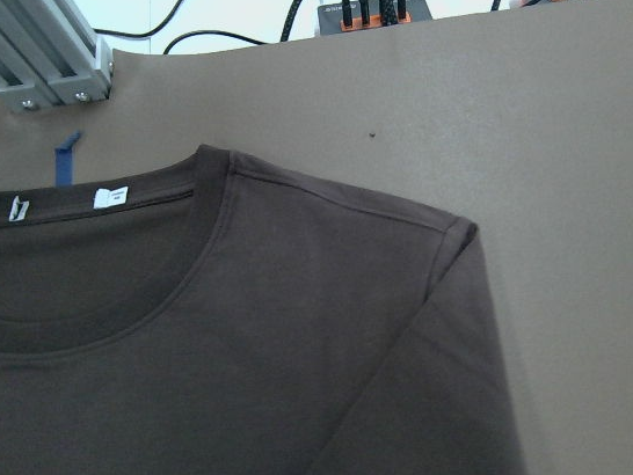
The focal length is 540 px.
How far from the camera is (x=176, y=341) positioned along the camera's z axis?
1.016ft

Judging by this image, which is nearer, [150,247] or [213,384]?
[213,384]

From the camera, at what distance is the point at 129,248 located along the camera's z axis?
0.331 m

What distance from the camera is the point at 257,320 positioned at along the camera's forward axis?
12.17 inches

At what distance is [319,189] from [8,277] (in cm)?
19.5

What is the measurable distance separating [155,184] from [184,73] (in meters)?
0.084

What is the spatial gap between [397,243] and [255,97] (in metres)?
0.137

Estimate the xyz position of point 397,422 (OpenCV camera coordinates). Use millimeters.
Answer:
(43, 98, 284)

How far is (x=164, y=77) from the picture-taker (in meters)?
0.370

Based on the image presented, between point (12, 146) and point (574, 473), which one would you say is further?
point (12, 146)

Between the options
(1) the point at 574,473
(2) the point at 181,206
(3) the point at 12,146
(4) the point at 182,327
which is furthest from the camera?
(3) the point at 12,146

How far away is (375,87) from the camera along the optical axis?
0.352 meters

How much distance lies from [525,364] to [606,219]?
10.0 centimetres

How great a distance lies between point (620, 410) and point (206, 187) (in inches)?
10.50

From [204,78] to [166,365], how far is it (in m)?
0.190

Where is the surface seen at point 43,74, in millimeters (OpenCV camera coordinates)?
(-170, -101, 340)

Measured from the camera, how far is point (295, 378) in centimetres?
29.7

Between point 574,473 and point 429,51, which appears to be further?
point 429,51

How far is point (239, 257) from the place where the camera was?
32.2 cm

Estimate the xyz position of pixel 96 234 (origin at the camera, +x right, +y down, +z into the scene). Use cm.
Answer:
(-13.5, -0.2, 33.6)

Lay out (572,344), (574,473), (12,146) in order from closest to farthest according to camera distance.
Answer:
(574,473) < (572,344) < (12,146)

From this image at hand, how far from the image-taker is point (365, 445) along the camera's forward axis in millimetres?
282

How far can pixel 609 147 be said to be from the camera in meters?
0.322
